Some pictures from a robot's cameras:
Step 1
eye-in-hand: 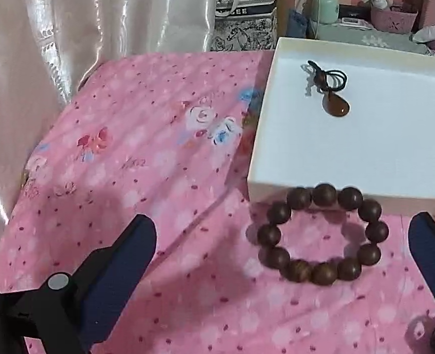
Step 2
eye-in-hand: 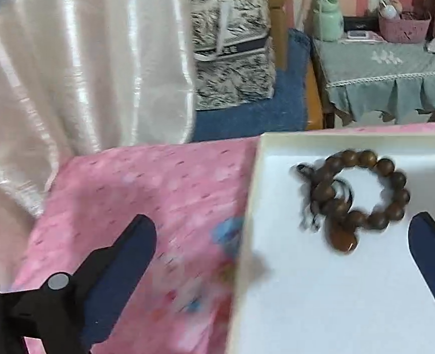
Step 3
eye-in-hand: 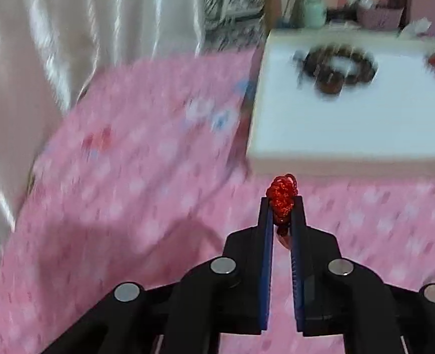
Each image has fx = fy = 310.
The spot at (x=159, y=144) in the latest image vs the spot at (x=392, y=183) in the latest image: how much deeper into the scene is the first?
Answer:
Around 7.0 centimeters
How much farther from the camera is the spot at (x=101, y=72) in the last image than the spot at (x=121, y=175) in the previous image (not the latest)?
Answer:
10.6 centimeters
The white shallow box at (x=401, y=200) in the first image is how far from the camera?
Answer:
Around 22.5 centimeters
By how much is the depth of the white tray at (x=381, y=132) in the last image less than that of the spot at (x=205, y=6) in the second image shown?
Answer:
34.3 centimeters
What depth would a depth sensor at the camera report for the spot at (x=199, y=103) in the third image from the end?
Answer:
Around 35.4 centimeters
